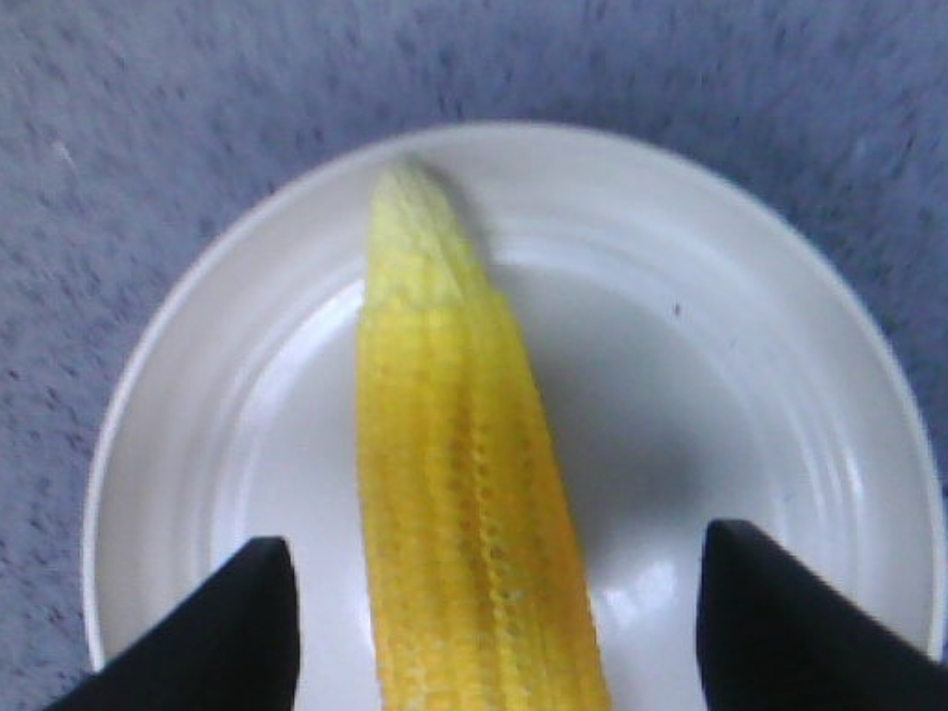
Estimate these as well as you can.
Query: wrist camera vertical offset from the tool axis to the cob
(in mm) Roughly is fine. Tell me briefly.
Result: Should be 59 millimeters down.
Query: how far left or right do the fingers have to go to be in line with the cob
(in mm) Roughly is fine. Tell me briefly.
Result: I'd say 1 millimeter to the right.
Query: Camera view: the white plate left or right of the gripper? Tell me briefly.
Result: I'd say right.
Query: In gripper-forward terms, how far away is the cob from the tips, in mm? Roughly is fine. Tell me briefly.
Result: Close to 43 millimeters.
